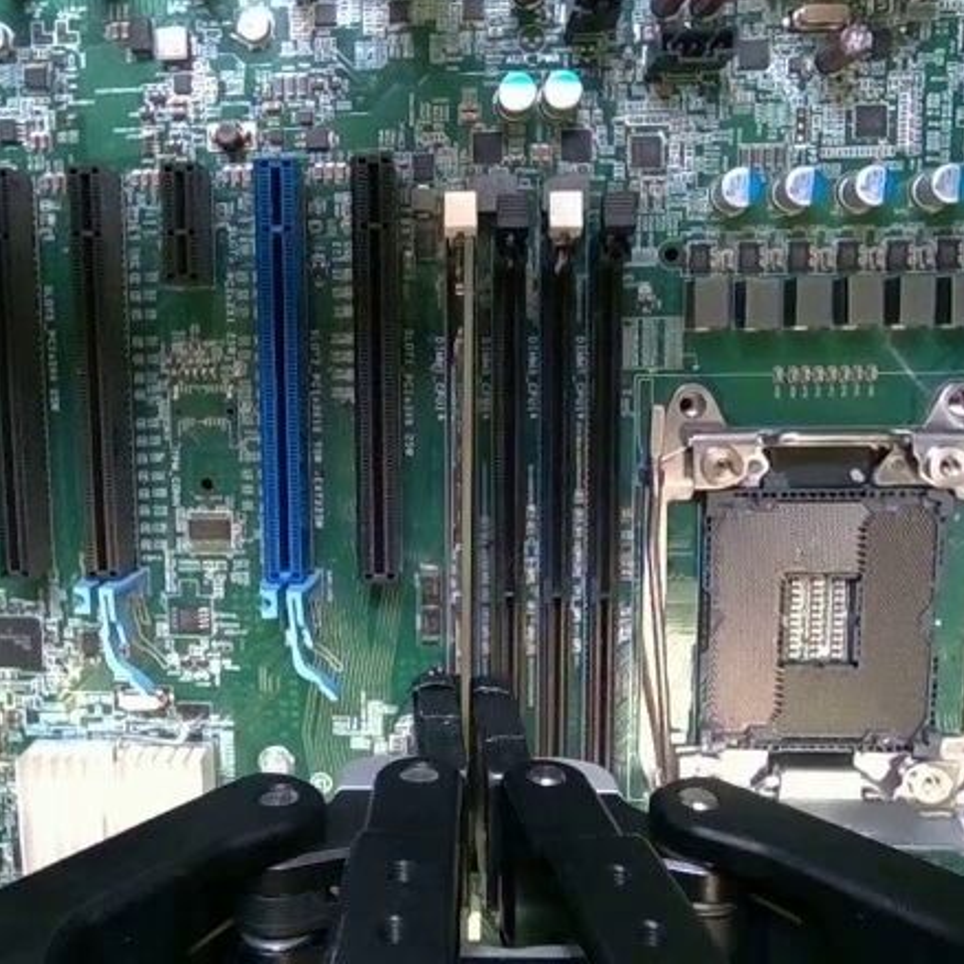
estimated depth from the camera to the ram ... 185 mm
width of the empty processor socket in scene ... 48 mm
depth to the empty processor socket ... 188 mm
